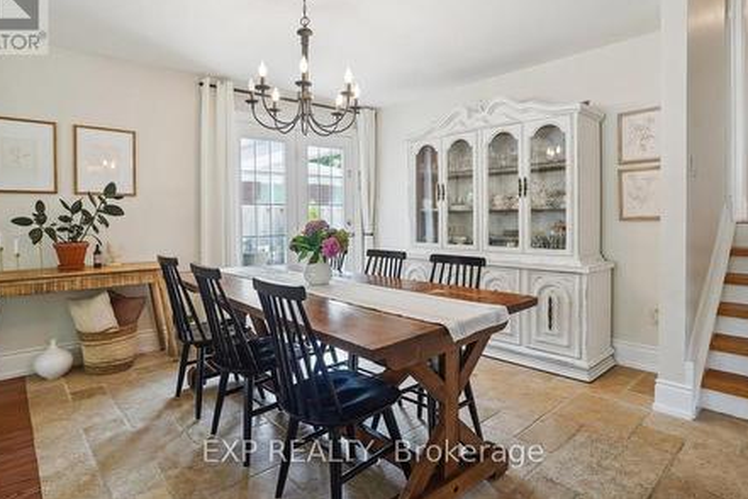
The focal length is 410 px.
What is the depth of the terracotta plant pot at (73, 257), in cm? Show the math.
Endpoints: (53, 246), (88, 246)
Physical span ≈ 27.0 cm
Apparent span = 88 − 53 = 35 px
Distance = focal length × physical span ÷ apparent span = 410 × 27.0 ÷ 35 = 316.3 cm
